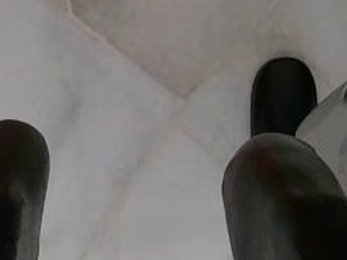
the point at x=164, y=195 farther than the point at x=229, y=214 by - 54.2 cm
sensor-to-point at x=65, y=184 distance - 65.1 cm
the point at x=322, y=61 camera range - 63.8 cm
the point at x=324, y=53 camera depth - 63.7 cm
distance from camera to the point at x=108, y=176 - 64.9 cm
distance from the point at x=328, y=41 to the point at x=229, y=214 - 56.4 cm
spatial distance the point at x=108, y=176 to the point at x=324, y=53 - 28.2 cm
